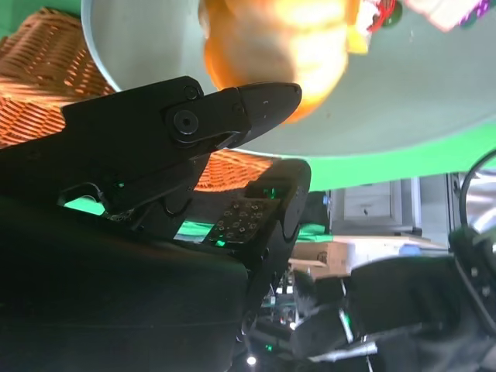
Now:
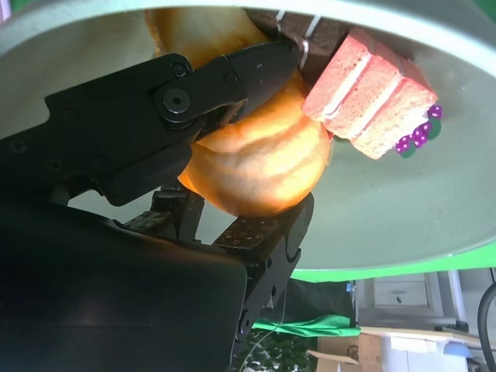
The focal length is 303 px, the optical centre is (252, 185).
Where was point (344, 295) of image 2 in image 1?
[321, 206]
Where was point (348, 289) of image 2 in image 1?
[324, 201]
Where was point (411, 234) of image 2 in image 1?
[434, 115]
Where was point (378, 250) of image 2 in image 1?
[401, 133]
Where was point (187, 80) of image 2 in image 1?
on the gripper
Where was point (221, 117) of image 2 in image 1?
on the gripper
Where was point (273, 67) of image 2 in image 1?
moved
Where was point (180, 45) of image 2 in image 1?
out of view
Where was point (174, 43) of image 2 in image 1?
out of view
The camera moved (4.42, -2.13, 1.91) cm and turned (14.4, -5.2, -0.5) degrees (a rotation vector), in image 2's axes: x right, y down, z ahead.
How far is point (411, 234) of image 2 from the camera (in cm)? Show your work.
Match in image 1: (434, 115)
Lens distortion: small
Corrected for the turn = (434, 115) rotated by (-14.4, 5.2, 0.5) degrees = (469, 192)
Shift in x = 469 − 411 = 58 px
Pixels from centre = 469 − 252 = 217 px
Depth = (focal length × move right − pixels from centre × move ahead) ÷ shift = (303 × 4.42 − 217 × 1.91) ÷ 58 = (1339.26 − 414.47) ÷ 58 = 924.79 ÷ 58 = 15.9 cm
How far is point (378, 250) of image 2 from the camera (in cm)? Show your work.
Match in image 1: (401, 133)
Lens distortion: small
Corrected for the turn = (401, 133) rotated by (-14.4, 5.2, 0.5) degrees = (435, 211)
Shift in x = 435 − 378 = 57 px
Pixels from centre = 435 − 252 = 183 px
Depth = (focal length × move right − pixels from centre × move ahead) ÷ shift = (303 × 4.42 − 183 × 1.91) ÷ 57 = (1339.26 − 349.53) ÷ 57 = 989.73 ÷ 57 = 17.4 cm
